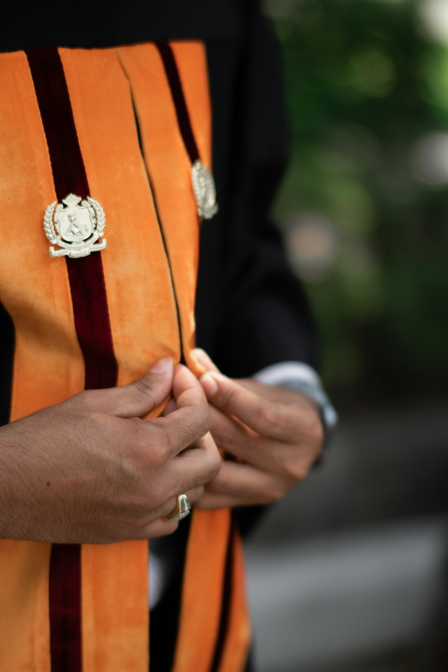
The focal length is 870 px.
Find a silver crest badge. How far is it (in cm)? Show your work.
Position in the image: (75, 226)
Opposite edges: (56, 256), (92, 198)
Apparent size = sqrt((92 - 56)^2 + (256 - 198)^2) = 68 px
Physical size ≈ 4.6 cm
Distance from the camera = focal length * physical size / apparent size = 870 * 4.6 / 68 = 58.9 cm
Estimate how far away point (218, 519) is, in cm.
70.6
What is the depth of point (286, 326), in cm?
82.8
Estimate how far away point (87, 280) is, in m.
0.593
